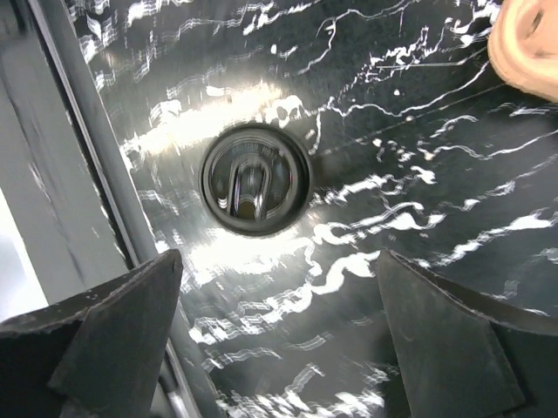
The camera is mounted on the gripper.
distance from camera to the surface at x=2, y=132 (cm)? 39.4 cm
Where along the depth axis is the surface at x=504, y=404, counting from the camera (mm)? 68 mm
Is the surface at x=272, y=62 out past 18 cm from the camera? yes
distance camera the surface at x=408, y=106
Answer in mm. 318 mm
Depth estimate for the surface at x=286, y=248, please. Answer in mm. 352 mm
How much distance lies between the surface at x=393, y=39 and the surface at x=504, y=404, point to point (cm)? 32.3 cm
